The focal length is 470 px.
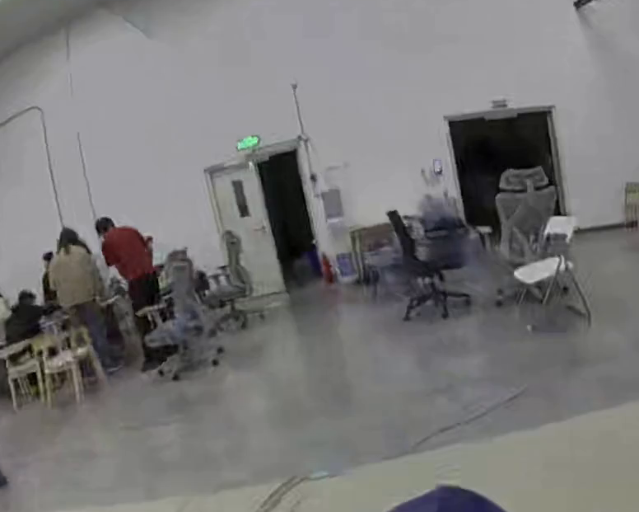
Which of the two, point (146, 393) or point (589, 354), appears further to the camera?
point (146, 393)

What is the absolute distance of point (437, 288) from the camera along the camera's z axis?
428.5 cm

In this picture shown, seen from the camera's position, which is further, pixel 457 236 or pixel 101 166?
pixel 101 166

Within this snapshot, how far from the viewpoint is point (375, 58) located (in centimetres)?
644.6

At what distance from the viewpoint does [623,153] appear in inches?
241.24

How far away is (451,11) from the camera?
6245 mm

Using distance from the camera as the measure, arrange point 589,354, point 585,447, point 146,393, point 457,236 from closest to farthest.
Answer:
point 585,447
point 589,354
point 146,393
point 457,236

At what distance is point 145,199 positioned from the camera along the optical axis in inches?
273.64

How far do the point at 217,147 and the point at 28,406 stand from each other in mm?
4221

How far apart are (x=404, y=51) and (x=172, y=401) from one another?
548.2cm

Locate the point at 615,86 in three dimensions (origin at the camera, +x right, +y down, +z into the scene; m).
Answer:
(4.318, -2.889, 6.028)

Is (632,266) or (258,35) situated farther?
(258,35)

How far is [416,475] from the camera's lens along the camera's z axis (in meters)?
0.96

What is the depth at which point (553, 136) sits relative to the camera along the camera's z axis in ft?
20.58

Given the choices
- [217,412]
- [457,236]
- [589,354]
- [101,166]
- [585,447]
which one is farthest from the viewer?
[101,166]

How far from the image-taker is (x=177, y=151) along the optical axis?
6.84 metres

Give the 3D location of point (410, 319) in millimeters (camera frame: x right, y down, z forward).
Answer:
(810, 562, 4105)

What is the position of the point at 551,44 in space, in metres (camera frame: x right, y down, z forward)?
(3.223, -3.378, 6.107)

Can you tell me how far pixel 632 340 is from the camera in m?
2.44

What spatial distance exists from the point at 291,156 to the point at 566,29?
179.27 inches

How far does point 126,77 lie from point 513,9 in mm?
5816

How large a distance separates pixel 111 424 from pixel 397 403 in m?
2.35

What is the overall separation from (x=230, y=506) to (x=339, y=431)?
142.1 centimetres
